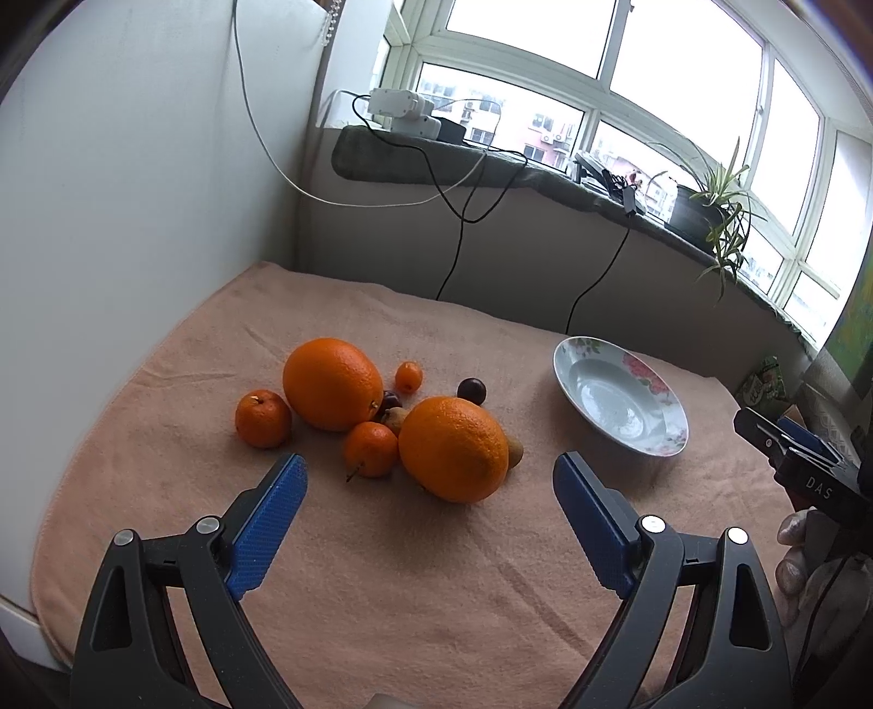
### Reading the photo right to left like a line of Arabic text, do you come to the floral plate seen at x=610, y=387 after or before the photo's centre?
Before

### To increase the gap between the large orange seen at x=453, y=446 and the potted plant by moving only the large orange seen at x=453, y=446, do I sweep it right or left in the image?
Left

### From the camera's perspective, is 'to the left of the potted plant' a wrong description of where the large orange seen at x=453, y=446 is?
No

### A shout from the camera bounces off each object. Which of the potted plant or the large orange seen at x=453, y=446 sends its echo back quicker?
The large orange

